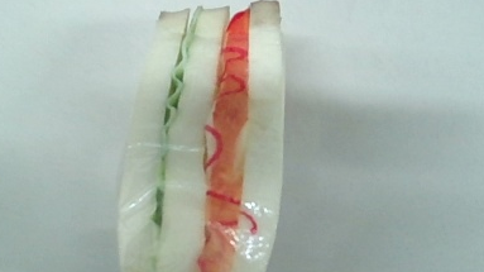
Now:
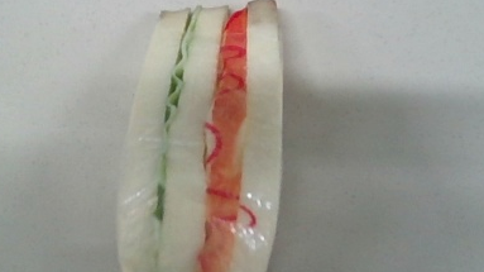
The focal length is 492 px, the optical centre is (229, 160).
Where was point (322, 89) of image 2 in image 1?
[329, 97]
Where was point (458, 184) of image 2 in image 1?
[435, 175]
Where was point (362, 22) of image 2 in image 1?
[362, 45]
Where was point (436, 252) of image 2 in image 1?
[418, 231]
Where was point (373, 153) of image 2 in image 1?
[368, 150]
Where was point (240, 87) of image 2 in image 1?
moved
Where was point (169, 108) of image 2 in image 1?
moved
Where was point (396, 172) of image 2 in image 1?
[386, 165]
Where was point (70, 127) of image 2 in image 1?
[122, 125]
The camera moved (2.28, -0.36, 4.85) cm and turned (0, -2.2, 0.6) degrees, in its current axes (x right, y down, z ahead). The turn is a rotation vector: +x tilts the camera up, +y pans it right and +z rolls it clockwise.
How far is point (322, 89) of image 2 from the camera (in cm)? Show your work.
Same point in image 1: (329, 97)
Lens distortion: small
Corrected for the turn = (329, 97) rotated by (0, 2.2, -0.6) degrees = (348, 95)
Disparity in x = 348 - 322 = 26 px
Pixels from centre = 348 - 229 = 119 px
Depth = (focal length · move right - pixels from centre · move ahead) / disparity = (492 · 2.28 - 119 · 4.85) / 26 = (1121.76 - 577.15) / 26 = 544.61 / 26 = 20.9 cm
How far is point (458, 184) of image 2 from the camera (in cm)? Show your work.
Same point in image 1: (435, 175)
Lens distortion: small
Corrected for the turn = (435, 175) rotated by (0, 2.2, -0.6) degrees = (458, 173)
Disparity in y = 173 - 184 = -11 px
Pixels from centre = 173 - 160 = 13 px
Depth = (focal length · move down - pixels from centre · move ahead) / disparity = (492 · (-0.36) - 13 · 4.85) / (-11) = (-177.12 - 63.05) / (-11) = -240.17 / (-11) = 21.8 cm
